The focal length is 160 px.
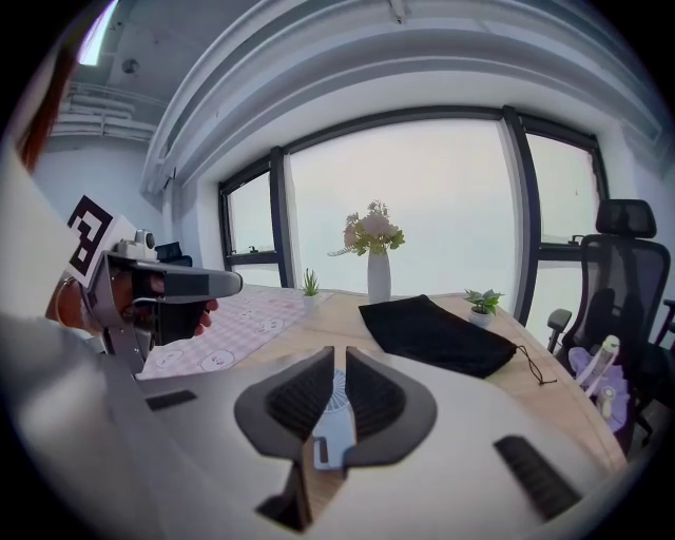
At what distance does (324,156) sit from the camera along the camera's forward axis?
103.7 centimetres

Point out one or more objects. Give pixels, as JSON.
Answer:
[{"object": "fan", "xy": [333, 428]}]

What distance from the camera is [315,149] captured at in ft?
3.436

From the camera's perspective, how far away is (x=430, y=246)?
2.917ft

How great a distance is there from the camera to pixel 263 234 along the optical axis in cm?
138.9

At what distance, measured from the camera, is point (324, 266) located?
121.7 cm

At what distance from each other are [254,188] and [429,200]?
1485 mm

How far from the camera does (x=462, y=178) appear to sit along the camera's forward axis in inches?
28.80

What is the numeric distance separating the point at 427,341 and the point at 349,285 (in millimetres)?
865

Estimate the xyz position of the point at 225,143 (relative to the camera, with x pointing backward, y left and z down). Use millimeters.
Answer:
(-972, 997, -1090)

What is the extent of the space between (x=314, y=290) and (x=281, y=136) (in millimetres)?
1188

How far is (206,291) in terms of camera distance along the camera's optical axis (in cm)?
12.1

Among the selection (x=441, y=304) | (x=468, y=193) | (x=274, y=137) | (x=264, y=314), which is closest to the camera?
(x=441, y=304)

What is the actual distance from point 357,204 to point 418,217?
405mm

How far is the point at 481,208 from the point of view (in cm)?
72.2

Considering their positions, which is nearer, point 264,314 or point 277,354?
point 277,354

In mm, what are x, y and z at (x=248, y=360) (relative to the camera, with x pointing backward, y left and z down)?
(-292, 202, 196)

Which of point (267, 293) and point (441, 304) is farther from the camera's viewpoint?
point (267, 293)
